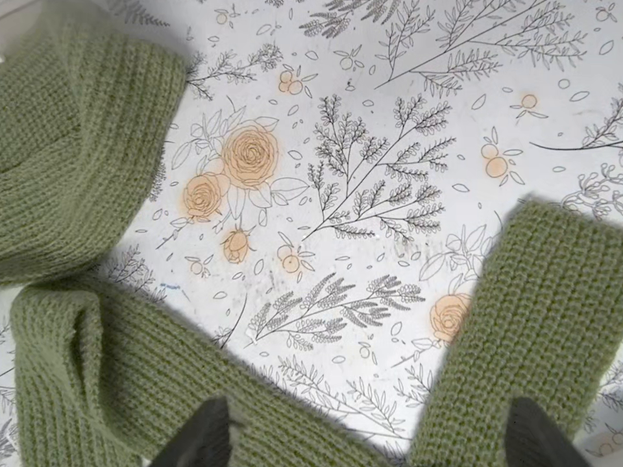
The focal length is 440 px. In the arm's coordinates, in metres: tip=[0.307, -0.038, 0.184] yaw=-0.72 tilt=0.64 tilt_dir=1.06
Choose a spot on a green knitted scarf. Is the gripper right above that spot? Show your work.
Green knitted scarf: at (16, 199)
Going straight down, the gripper lands at: (411, 314)
Offset right in the image: about -0.274 m
Offset up in the image: about 0.065 m
Image right, in the arm's axes = (cos(yaw), sin(yaw)) = (cos(-0.72), sin(-0.72)) = (0.752, -0.659)
Image up, in the arm's axes = (-sin(yaw), cos(yaw)) = (0.659, 0.752)
Move = offset right * image right + offset up * image up = -0.274 * (0.752, -0.659) + 0.065 * (0.659, 0.752) = (-0.163, 0.229) m
New position = tip + move = (0.307, -0.038) + (-0.163, 0.229) = (0.144, 0.191) m
Length of the move = sqrt((-0.163)^2 + 0.229^2) = 0.281 m
Lined up (within 0.02 m)? 0.281 >= 0.02, so no
